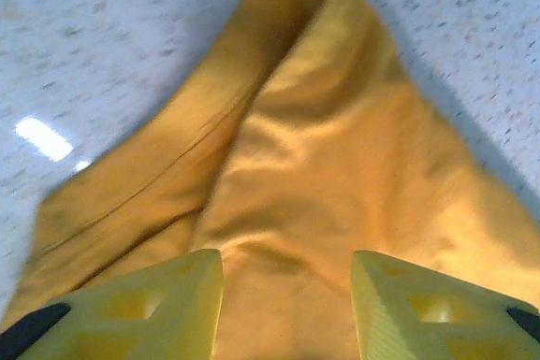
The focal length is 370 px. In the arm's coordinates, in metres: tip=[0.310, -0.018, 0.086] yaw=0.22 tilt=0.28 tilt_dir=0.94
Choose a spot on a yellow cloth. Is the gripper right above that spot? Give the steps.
Yellow cloth: pixel (299, 153)
Where the gripper would land: (257, 180)
Offset right in the image ≈ 0.016 m
Offset up in the image ≈ 0.011 m
Image right, in the arm's axes = (cos(yaw), sin(yaw)) = (cos(0.22), sin(0.22)) = (0.976, 0.218)
Image up, in the arm's axes = (-sin(yaw), cos(yaw)) = (-0.218, 0.976)
Move = offset right × image right + offset up × image up = 0.016 × (0.976, 0.218) + 0.011 × (-0.218, 0.976) = (0.013, 0.014) m
New position = tip + move = (0.310, -0.018) + (0.013, 0.014) = (0.323, -0.004) m
Length of the move = √(0.013² + 0.014²) = 0.019 m
Lined up (within 0.02 m)? 0.019 < 0.02, so yes
